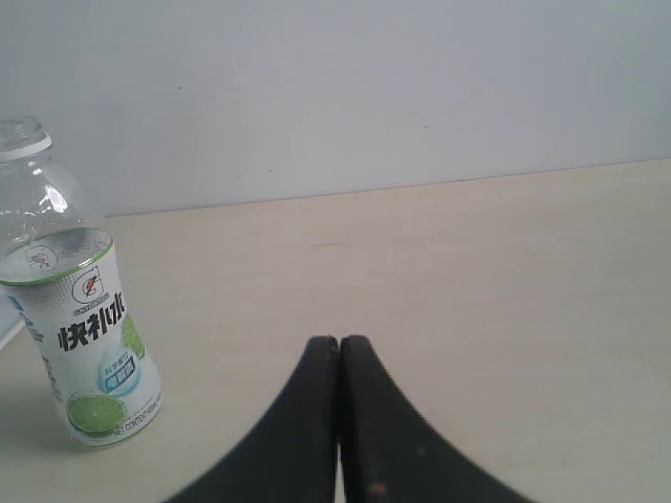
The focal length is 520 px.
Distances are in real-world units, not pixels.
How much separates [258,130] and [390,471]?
0.642 m

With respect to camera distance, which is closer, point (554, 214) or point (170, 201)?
point (554, 214)

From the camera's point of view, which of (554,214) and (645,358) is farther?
(554,214)

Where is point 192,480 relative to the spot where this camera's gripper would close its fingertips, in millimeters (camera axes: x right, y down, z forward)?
(-94, 129, 219)

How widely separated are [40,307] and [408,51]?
0.492 m

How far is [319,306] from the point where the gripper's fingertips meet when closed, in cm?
37.7

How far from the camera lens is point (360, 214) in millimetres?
662

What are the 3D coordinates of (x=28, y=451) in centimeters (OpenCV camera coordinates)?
(-21.9, 15.8, 37.4)

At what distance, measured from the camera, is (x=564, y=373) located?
0.390 meters

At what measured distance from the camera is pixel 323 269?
21.75 inches

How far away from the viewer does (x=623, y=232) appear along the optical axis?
1.843ft

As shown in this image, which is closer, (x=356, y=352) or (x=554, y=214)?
(x=356, y=352)

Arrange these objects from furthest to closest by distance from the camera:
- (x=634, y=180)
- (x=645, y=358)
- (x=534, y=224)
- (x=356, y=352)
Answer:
1. (x=634, y=180)
2. (x=534, y=224)
3. (x=645, y=358)
4. (x=356, y=352)

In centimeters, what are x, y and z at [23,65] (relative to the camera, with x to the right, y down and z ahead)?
(-37.7, -20.1, 63.4)

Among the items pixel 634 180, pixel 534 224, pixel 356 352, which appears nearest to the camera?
pixel 356 352

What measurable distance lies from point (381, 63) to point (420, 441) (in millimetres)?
611

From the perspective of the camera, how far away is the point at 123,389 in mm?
358

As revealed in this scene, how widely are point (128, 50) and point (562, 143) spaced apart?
566 mm

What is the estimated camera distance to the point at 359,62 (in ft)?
2.086

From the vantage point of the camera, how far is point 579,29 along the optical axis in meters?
0.621

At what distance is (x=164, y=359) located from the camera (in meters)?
0.448

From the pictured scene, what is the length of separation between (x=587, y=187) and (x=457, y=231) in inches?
8.03

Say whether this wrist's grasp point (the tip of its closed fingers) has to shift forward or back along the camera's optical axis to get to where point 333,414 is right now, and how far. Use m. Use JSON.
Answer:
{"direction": "back", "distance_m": 0.028}

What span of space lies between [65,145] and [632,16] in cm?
72.4

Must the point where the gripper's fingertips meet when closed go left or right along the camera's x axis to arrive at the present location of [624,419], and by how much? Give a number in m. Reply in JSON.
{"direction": "right", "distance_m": 0.192}

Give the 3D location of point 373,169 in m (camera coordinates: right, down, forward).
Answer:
(0.055, -0.085, 0.712)

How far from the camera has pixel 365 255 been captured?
0.570 meters
